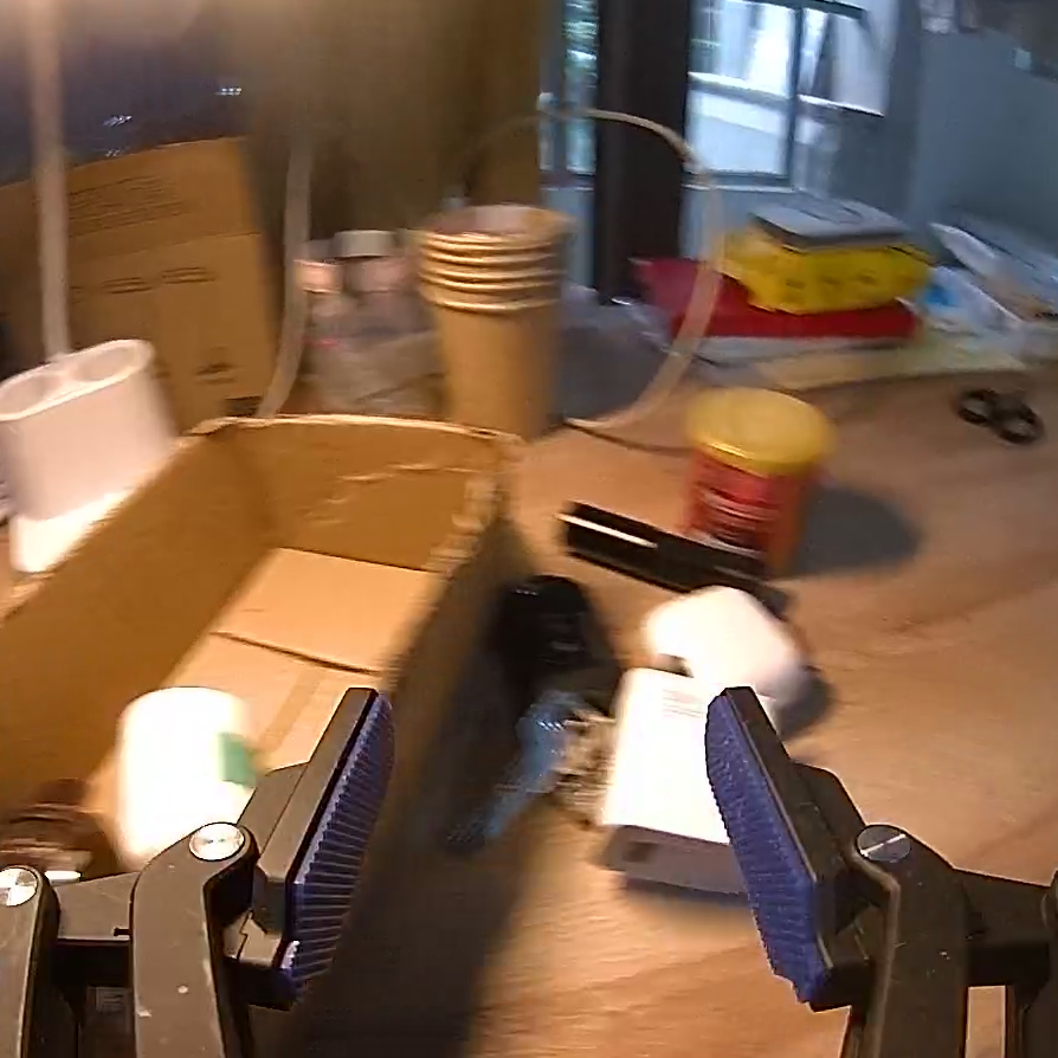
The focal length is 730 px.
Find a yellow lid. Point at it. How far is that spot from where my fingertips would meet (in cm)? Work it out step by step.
Where the fingertips would meet: pixel (553, 712), depth ≈ 12.9 cm
Yellow lid: pixel (752, 427), depth ≈ 27.6 cm
Ahead = object depth − fingertip depth = 27.6 − 12.9 = 14.7 cm
Right of the fingertips ≈ 7.9 cm
Down from the fingertips ≈ -6.9 cm
Total distance = √(ahead² + right² + down²) = √(14.7² + 7.9² + (-6.9)²) = 18.1 cm
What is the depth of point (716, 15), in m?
2.016
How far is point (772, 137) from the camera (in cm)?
211.6
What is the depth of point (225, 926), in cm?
6.6
